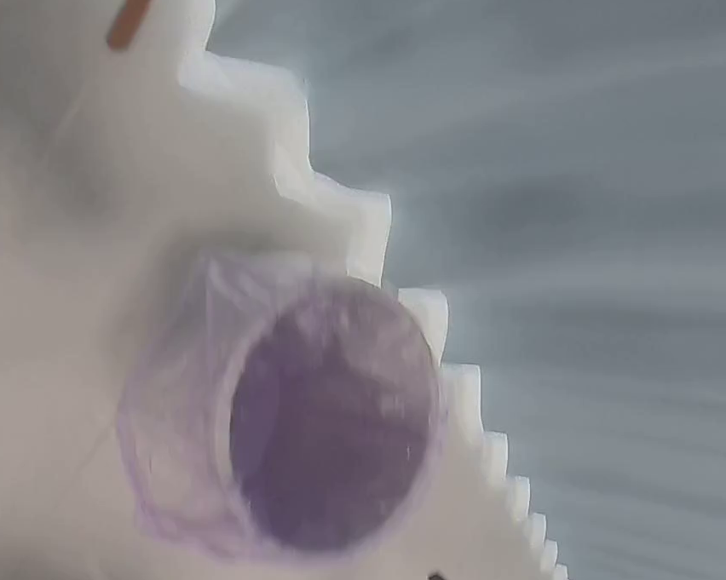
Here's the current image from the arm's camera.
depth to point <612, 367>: 57.9 cm
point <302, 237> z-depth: 66.6 cm
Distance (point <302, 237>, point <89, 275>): 30.2 cm
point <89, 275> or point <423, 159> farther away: Point <423, 159>
